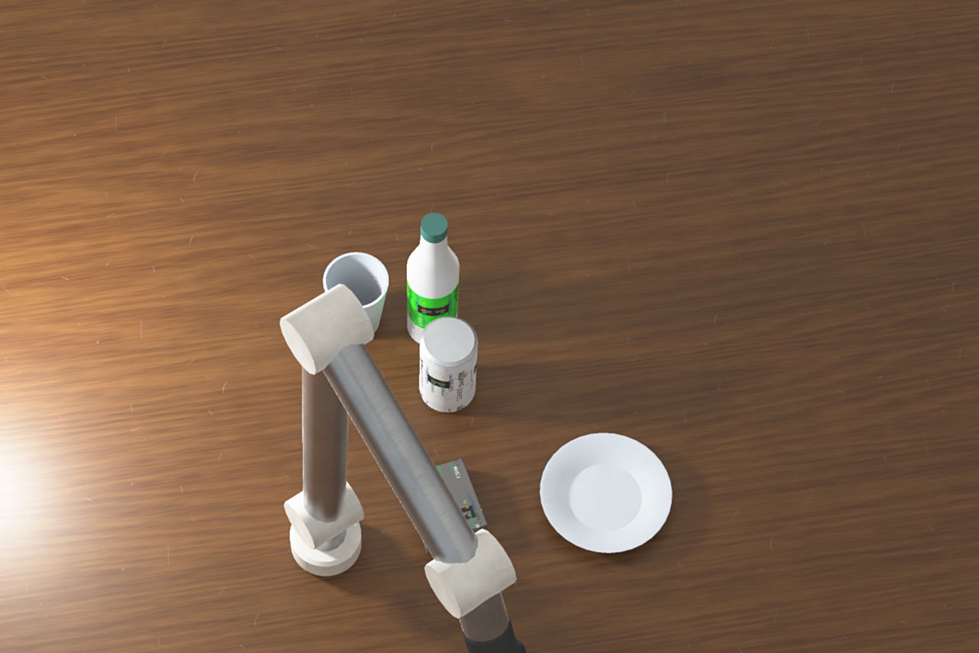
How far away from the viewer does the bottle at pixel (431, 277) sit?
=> 2.82 meters.
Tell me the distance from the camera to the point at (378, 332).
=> Roughly 2.96 meters from the viewpoint.
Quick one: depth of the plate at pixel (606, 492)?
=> 2.87 meters, roughly.
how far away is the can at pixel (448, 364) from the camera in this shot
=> Its depth is about 2.81 meters.
